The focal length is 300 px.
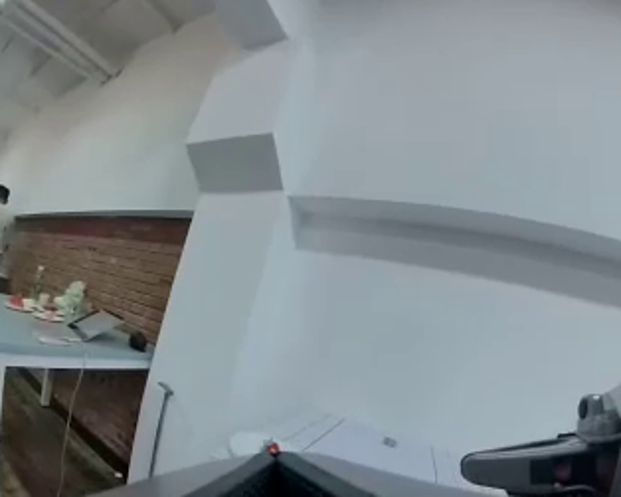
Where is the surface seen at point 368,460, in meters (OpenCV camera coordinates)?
(0.149, 0.487, 0.583)

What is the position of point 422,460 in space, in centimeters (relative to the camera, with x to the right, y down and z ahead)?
(32.0, 55.5, 65.8)

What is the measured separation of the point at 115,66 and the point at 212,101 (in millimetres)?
2118

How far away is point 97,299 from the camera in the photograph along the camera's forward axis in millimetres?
1610

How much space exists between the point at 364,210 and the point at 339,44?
34.61 inches

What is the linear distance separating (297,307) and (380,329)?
32.9cm

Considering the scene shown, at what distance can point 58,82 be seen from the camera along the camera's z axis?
2.776 meters

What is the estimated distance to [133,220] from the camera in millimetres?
1711

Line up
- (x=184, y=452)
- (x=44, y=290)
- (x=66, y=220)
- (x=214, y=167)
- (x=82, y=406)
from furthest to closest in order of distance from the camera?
(x=66, y=220)
(x=44, y=290)
(x=82, y=406)
(x=214, y=167)
(x=184, y=452)

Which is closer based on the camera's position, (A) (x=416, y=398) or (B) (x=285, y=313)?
(A) (x=416, y=398)

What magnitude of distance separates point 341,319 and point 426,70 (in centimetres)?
105.3

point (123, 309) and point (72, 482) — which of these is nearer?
point (72, 482)

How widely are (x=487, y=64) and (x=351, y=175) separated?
0.748 meters

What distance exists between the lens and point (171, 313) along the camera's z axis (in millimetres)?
1091

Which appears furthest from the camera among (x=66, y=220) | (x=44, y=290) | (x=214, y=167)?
(x=66, y=220)

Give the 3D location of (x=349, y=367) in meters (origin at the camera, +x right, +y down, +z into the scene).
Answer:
(0.143, 0.416, 0.997)

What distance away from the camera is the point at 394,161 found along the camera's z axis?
41.11 inches

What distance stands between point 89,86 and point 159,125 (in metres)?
1.888

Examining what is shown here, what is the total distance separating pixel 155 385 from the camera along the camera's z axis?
1002mm

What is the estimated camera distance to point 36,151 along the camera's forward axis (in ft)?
8.762

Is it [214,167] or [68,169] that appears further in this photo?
[68,169]

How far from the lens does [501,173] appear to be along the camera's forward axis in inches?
35.80

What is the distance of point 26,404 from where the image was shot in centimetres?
135.1
